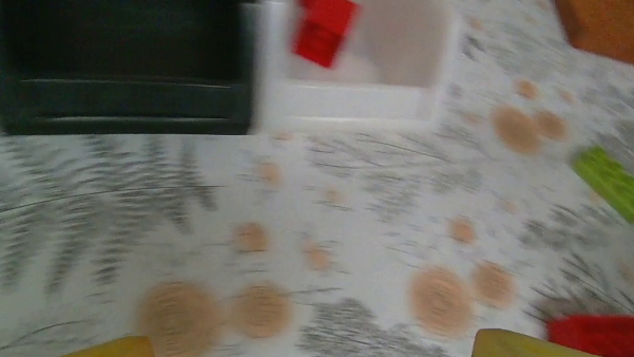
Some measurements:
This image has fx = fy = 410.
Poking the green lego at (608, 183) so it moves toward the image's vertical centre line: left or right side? Right
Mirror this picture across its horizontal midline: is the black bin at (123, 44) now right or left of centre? Left
